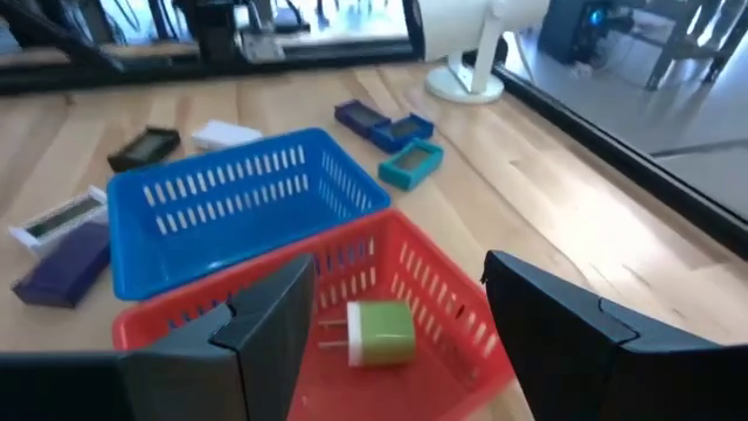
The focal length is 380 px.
Prompt: If a sheet were pulled sideways across the picture so it covered the white charger block at (222, 135) before the green charger, which side would it come from, left or right?
Response: Left.

Prompt: Towing the green charger and the white charger block at (222, 135) away from the lens together, is the green charger the trailing one?
Response: Yes.

Prompt: Would the left-right distance between the green charger and the white charger block at (222, 135) start shrinking if the green charger rolled toward the right of the picture?
Response: No.

